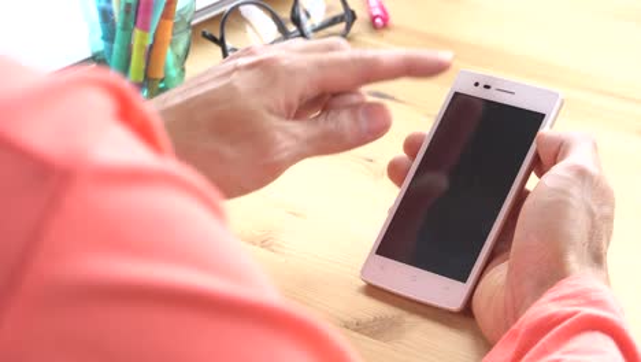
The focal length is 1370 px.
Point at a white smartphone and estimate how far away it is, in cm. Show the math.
Position in the image: (460, 189)
Endpoints: (403, 294), (518, 82)
Apparent size = sqrt((518 - 403)^2 + (294 - 82)^2) = 241 px
Actual size: about 13.2 cm
Distance from the camera = focal length * actual size / apparent size = 1370 * 13.2 / 241 = 75.0 cm
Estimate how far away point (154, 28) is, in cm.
78.0
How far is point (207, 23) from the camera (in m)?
0.937
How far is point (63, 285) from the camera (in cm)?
40.1
